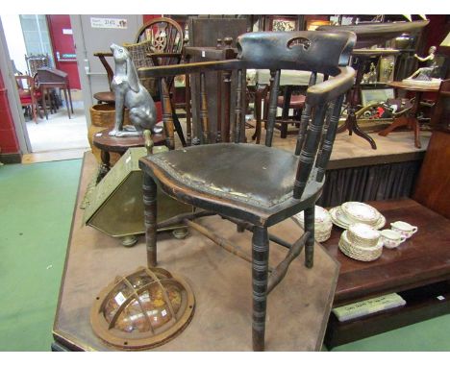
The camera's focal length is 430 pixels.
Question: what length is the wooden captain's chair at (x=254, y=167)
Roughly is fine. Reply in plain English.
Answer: My estimate is 3 ft.

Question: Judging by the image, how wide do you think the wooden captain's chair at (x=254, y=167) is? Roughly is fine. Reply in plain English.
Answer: Roughly 2 ft.

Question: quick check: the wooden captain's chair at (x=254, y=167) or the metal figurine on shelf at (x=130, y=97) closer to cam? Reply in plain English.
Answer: The wooden captain's chair is closer to the camera.

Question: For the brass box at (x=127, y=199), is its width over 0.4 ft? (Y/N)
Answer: Y

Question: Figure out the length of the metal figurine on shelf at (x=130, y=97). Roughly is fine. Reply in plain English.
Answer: Estimated 1 ft.

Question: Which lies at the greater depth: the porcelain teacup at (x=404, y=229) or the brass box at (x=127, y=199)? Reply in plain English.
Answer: The porcelain teacup is farther.

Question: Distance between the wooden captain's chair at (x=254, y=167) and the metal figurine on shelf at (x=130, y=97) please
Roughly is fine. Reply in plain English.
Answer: About 2 ft, straight-line.

